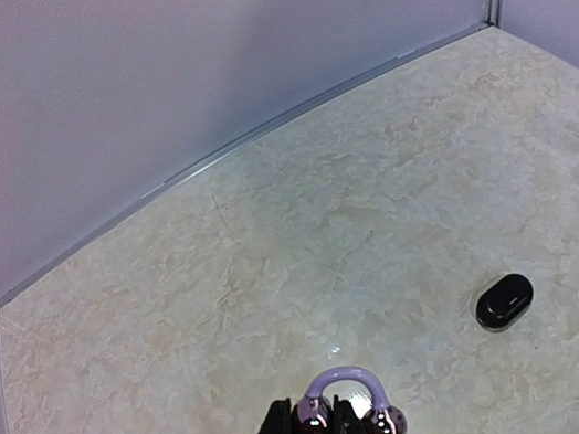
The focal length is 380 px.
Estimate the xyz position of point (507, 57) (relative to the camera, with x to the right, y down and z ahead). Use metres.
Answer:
(0.402, -0.300, 0.577)

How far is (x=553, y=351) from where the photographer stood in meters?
0.286

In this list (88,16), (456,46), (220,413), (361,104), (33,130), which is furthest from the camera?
(456,46)

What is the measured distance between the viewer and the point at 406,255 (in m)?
0.393

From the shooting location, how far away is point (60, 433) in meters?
0.347

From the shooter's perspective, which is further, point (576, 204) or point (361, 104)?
point (361, 104)

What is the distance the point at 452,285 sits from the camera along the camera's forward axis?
0.359 meters

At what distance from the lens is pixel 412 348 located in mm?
331

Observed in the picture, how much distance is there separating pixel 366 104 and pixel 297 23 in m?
0.165

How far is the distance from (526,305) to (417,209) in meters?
0.171

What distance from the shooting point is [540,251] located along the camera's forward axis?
1.154 ft

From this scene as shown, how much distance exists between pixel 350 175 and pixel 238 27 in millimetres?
259

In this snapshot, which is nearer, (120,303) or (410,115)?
(120,303)

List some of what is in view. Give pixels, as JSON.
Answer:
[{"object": "held earbud", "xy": [344, 388]}]

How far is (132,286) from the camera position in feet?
1.495

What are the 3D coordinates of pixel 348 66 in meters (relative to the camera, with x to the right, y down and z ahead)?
(0.100, -0.261, 0.613)

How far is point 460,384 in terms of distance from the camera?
297 millimetres

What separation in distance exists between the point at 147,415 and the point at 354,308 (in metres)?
0.251
